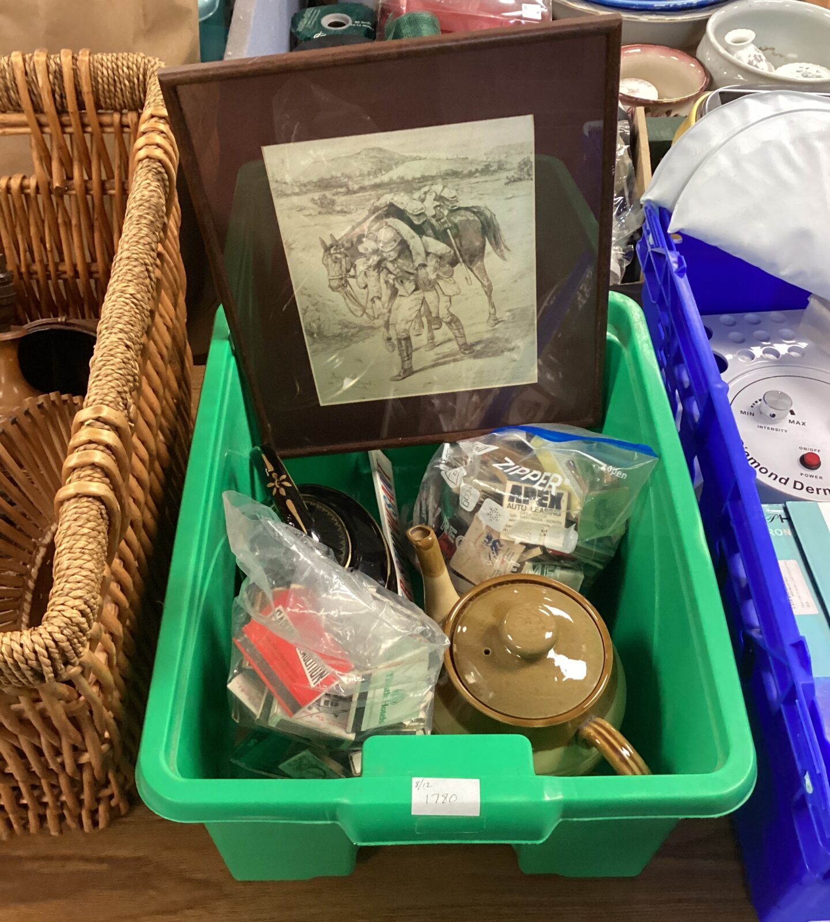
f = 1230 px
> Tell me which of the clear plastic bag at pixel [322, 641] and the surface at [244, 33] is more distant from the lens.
the surface at [244, 33]
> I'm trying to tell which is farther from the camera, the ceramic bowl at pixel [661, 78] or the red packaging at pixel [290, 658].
the ceramic bowl
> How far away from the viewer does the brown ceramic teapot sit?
794 mm
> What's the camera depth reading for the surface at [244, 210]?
852 mm
